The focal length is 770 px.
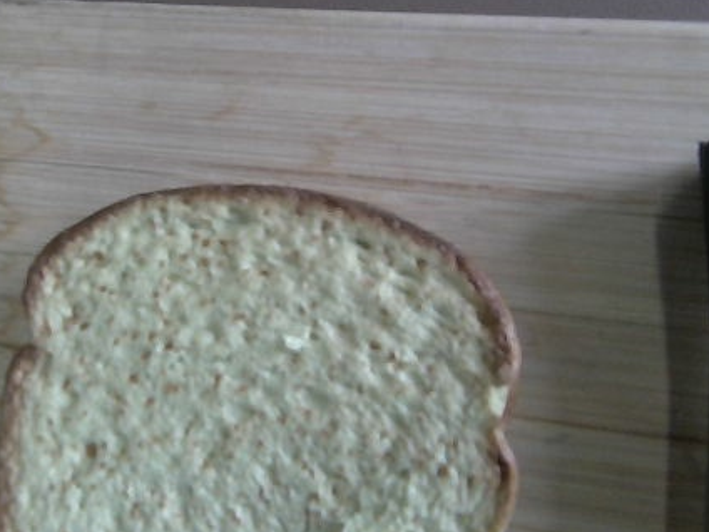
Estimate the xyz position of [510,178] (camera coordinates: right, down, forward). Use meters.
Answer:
(0.034, -0.019, 0.169)

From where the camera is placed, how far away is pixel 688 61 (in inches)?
6.47

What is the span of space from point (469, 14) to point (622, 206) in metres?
0.060

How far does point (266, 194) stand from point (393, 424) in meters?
0.052

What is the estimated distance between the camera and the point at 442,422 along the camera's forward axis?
0.504ft

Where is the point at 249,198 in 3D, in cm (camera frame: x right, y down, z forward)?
(-2.1, -1.4, 15.7)

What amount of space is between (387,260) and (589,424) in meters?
0.055

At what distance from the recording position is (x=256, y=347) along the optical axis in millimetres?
157

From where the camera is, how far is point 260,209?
0.157 metres

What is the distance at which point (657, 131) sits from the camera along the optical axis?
0.542ft

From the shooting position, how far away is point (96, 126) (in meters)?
0.181

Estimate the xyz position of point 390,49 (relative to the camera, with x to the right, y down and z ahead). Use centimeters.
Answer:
(0.8, -4.9, 17.2)

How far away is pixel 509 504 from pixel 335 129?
0.086m

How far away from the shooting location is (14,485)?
6.37 inches

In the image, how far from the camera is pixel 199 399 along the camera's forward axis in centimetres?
15.8

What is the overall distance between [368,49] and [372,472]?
0.299ft

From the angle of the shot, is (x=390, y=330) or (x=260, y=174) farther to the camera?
(x=260, y=174)

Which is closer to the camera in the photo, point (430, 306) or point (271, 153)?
point (430, 306)

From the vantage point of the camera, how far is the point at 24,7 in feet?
0.604

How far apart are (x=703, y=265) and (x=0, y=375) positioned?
0.160 m
